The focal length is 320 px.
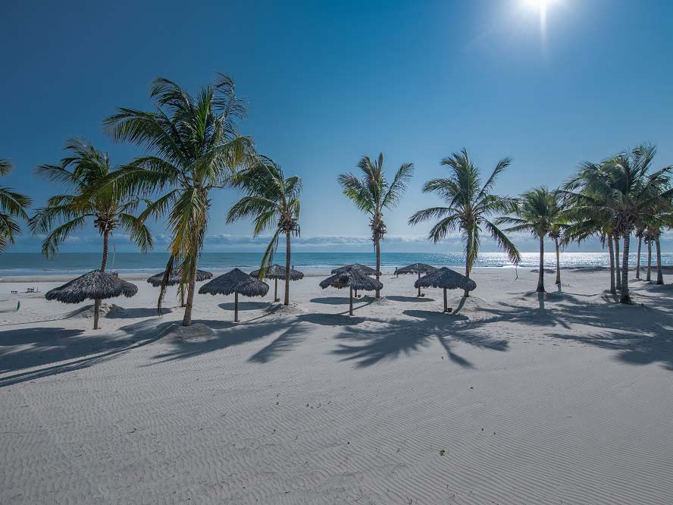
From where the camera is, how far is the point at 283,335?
885 centimetres

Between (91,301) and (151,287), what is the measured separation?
24.5 ft

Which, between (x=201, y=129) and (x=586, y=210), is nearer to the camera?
(x=201, y=129)

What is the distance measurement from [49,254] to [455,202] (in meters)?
17.1

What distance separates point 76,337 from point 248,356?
517cm

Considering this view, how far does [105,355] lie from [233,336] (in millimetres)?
2798

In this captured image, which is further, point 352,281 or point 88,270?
point 88,270

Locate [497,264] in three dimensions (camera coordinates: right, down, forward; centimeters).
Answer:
(3796, 279, 7409)

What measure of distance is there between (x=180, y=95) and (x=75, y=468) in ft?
27.6

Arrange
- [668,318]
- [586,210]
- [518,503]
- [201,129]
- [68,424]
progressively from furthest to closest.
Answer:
[586,210], [668,318], [201,129], [68,424], [518,503]

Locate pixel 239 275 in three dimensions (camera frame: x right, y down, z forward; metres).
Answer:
(-3.39, 0.81, 11.07)

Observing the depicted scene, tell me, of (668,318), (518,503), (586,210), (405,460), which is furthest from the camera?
(586,210)

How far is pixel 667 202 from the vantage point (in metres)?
13.6

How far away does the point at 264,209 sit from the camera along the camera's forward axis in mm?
11792

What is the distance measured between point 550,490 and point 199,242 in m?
8.64

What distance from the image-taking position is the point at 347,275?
12057 millimetres

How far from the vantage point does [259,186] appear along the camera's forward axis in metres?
11.8

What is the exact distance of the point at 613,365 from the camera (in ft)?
20.4

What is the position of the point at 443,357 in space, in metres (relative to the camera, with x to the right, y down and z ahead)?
(2.33, 2.29, 6.87)

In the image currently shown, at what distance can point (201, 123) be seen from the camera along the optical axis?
8393 millimetres

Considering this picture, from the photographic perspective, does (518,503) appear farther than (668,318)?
No

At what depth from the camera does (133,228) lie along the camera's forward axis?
23.4 ft

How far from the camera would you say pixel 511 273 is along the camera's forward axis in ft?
129
